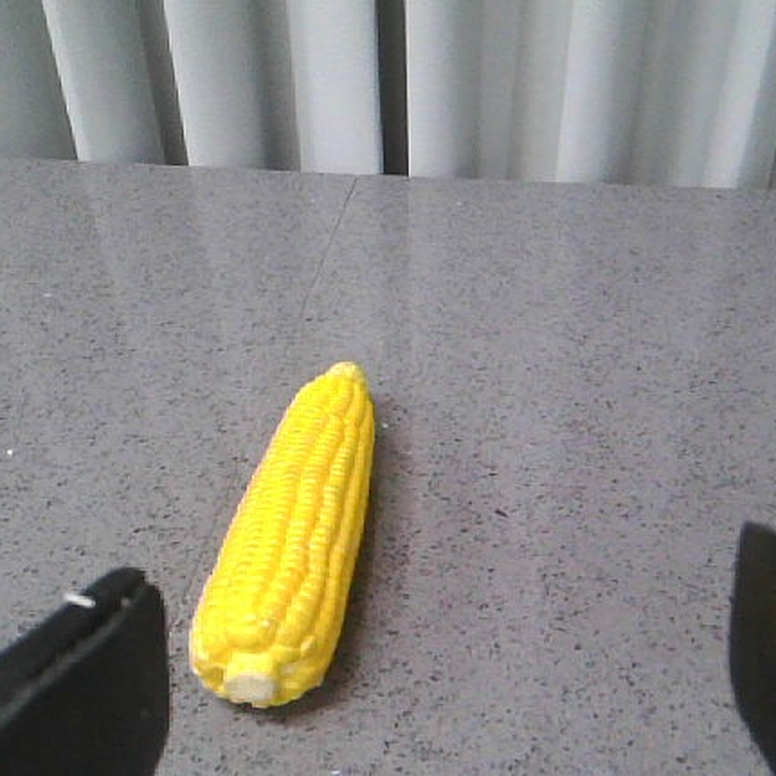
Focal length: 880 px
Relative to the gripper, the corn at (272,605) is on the left.
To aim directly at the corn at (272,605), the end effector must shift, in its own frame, down.
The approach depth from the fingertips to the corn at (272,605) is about 148 millimeters.
